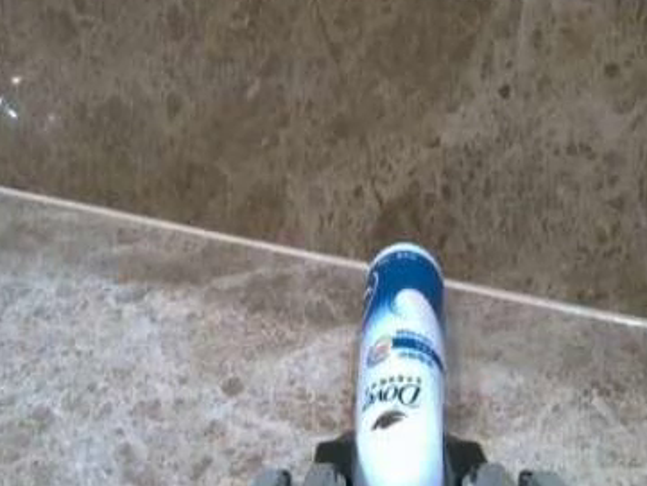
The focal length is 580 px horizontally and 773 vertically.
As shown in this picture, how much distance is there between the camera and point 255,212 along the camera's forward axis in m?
0.35

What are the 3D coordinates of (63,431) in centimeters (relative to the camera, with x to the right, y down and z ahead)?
(-11.1, 6.1, 25.7)

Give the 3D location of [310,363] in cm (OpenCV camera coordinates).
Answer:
(-0.5, 4.3, 28.0)

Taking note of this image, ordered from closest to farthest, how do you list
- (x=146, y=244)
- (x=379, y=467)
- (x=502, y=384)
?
(x=379, y=467) → (x=502, y=384) → (x=146, y=244)

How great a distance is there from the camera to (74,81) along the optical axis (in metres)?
0.37

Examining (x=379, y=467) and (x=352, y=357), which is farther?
(x=352, y=357)

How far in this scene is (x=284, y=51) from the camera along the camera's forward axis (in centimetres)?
31.2

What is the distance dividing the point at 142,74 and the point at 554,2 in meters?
0.23

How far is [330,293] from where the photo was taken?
321mm

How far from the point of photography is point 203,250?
0.36 m

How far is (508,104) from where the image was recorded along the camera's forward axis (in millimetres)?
276

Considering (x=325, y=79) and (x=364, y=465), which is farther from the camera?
(x=325, y=79)

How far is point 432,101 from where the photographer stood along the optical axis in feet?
0.95

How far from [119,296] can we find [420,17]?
0.20 meters

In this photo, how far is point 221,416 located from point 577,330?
0.581ft

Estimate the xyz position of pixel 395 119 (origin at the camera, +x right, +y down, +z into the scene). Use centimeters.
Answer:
(3.8, -4.8, 30.1)

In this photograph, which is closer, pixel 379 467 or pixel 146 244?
pixel 379 467

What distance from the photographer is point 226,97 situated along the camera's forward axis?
1.098 ft

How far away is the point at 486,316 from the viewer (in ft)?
0.97

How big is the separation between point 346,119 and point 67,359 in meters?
0.17

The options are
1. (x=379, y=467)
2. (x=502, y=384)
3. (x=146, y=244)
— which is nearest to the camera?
(x=379, y=467)

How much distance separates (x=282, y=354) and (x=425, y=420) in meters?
0.10

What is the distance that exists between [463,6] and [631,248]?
0.396 ft
